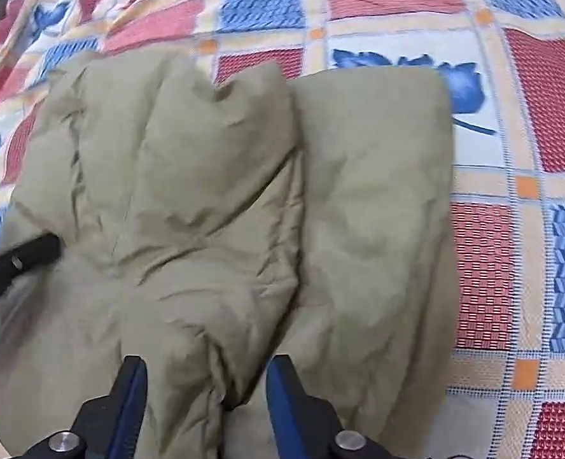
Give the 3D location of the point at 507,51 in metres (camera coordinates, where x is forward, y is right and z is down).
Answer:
(0.286, 0.210, -0.162)

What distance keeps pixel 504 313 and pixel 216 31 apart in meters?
0.383

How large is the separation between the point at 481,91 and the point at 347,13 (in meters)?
0.160

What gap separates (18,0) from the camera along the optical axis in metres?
0.541

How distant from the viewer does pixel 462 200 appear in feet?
0.823

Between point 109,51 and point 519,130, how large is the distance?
0.464 m

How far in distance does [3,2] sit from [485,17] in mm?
1006

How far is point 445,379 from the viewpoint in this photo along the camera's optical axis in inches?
7.91

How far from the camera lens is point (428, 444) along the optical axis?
19.2cm

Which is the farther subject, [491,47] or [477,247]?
[491,47]

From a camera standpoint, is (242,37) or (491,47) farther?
(242,37)

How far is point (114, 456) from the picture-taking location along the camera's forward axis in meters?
0.067

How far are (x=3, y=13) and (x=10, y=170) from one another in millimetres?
634

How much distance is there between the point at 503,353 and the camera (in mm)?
202

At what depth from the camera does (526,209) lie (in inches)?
9.15

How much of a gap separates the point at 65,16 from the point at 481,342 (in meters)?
0.704

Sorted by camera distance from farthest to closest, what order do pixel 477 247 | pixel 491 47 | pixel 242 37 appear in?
pixel 242 37 > pixel 491 47 > pixel 477 247

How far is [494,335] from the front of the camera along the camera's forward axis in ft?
0.684

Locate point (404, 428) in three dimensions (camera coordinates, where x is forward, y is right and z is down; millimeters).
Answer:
(188, 71, 104)

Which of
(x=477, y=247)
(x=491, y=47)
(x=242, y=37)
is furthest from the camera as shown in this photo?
(x=242, y=37)

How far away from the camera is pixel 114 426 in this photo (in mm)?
75

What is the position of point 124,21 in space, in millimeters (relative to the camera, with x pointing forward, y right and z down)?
(450, -198, -290)

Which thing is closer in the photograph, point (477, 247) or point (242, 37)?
point (477, 247)
